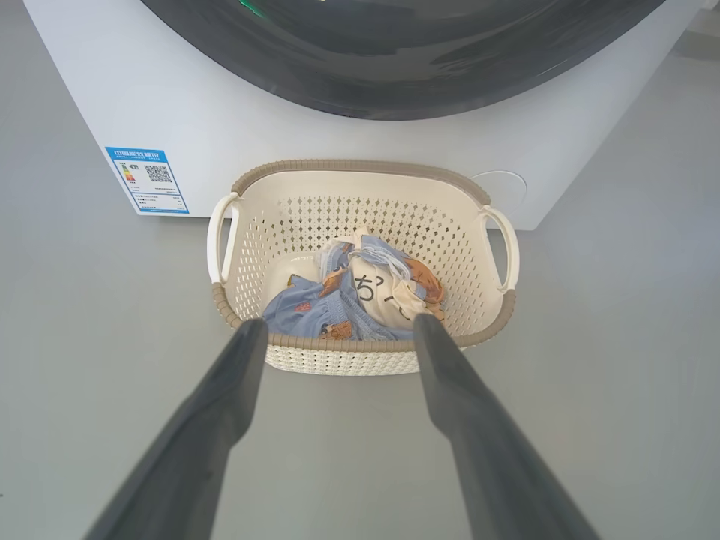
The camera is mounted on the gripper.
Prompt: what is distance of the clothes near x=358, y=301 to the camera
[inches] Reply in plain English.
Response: From the viewpoint of this photo, the clothes near x=358, y=301 is 16.6 in away.

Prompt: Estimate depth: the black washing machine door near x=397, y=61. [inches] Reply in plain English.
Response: The distance between the lens and the black washing machine door near x=397, y=61 is 11.6 in.

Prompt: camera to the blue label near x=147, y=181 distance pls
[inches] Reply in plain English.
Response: The blue label near x=147, y=181 appears at a camera distance of 16.9 in.

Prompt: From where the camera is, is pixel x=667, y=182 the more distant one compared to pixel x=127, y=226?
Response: yep

